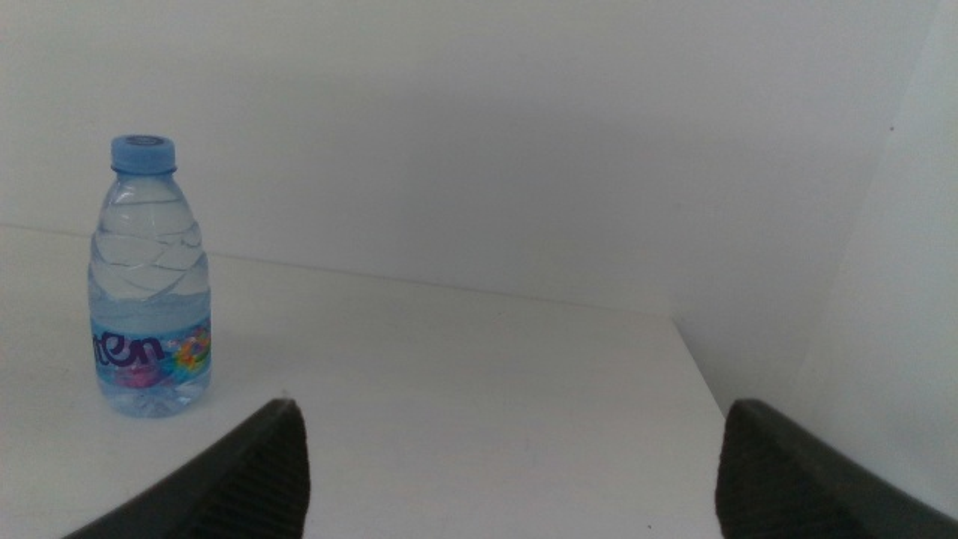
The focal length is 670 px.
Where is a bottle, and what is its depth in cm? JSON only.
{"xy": [147, 276], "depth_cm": 38.0}
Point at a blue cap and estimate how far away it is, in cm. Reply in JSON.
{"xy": [144, 151], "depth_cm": 36.6}
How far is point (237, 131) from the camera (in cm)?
60.4
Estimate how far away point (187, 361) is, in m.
0.412
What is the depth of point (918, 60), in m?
0.574
